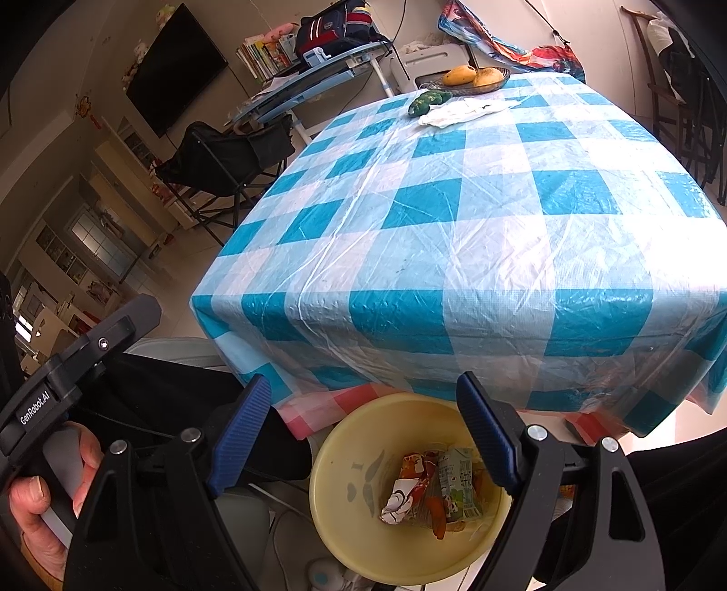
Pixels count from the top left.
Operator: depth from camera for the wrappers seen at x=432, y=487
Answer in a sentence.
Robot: Seen from the camera, the wrappers seen at x=432, y=487 lies at a depth of 14.0 in.
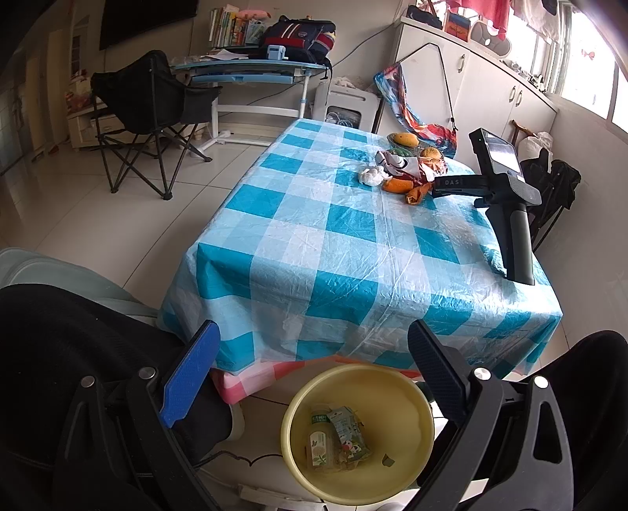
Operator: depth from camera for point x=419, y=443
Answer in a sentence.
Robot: Seen from the camera, point x=419, y=443 lies at a depth of 10.3 in.
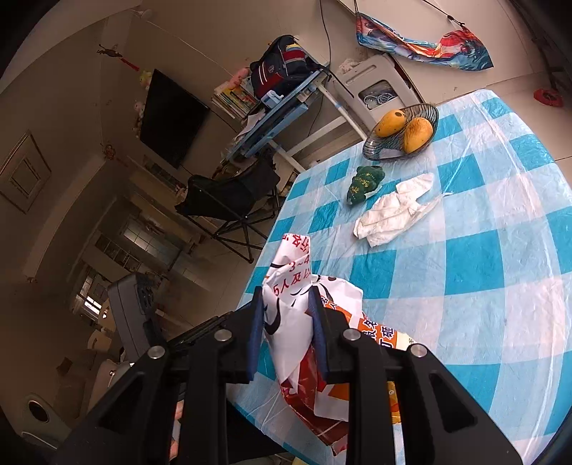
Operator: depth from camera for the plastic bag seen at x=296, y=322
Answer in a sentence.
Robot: Seen from the camera, the plastic bag seen at x=296, y=322 lies at a depth of 4.0 in.
